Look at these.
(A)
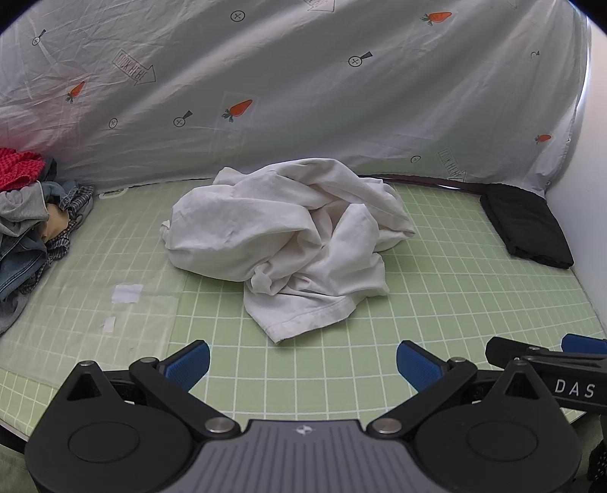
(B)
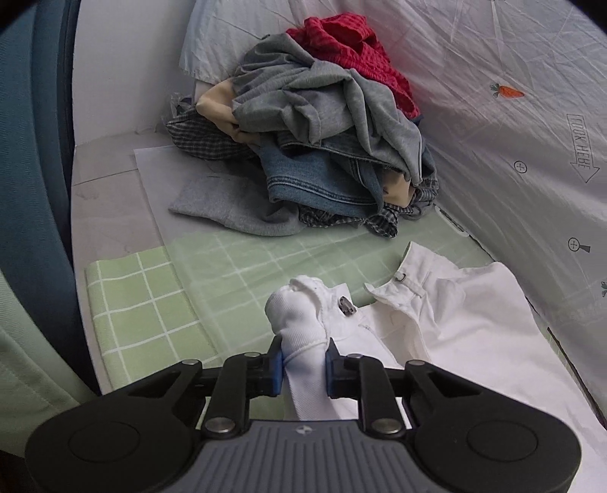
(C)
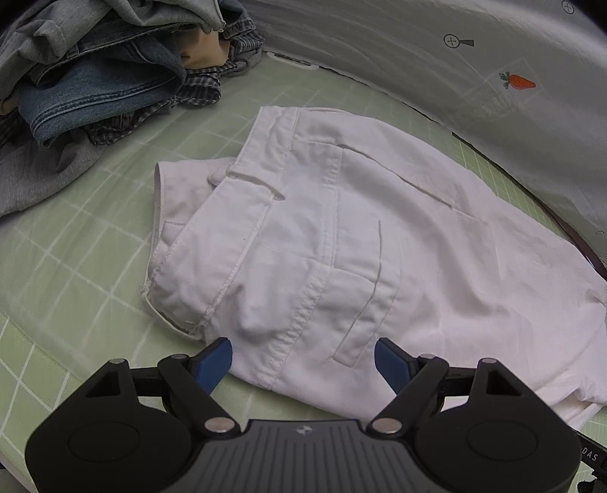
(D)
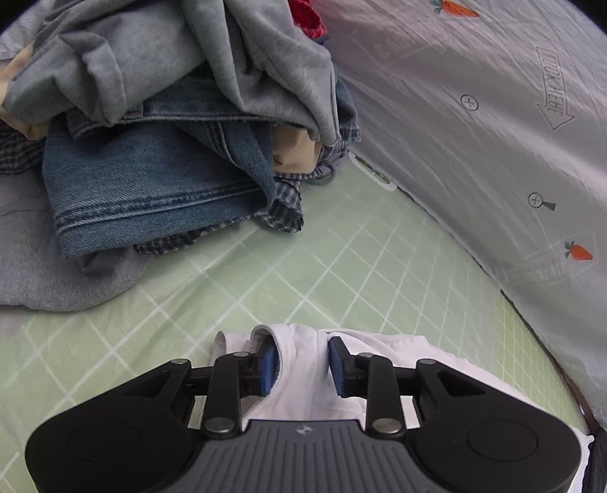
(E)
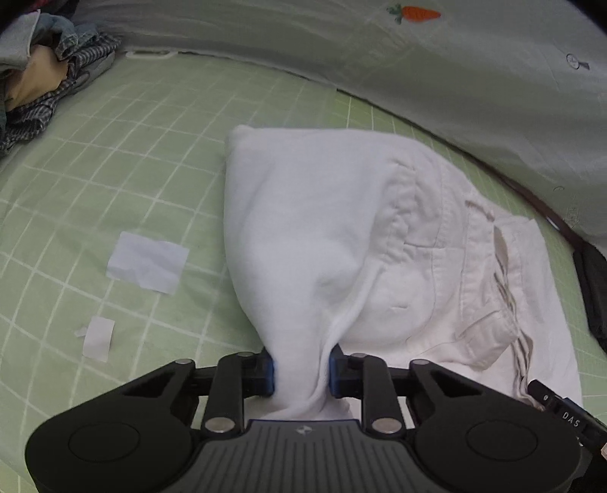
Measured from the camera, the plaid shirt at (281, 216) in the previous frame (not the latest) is 10.5 inches away.
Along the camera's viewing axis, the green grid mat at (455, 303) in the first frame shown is 16.9 inches out.
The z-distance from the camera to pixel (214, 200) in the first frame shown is 14.0 inches.
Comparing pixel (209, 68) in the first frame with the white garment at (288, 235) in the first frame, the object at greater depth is pixel (209, 68) in the first frame.
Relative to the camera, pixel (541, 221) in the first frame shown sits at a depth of 21.9 inches.
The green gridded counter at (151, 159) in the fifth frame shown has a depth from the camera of 8.5 inches.
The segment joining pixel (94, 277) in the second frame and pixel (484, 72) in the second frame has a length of 28.0 inches.
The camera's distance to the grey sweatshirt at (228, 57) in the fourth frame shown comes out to 4.7 inches.
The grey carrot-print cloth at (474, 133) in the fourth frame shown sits 12.6 inches from the camera.
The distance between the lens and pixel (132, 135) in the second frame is 15.9 inches.
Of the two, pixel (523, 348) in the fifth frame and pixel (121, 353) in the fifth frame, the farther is pixel (523, 348) in the fifth frame.
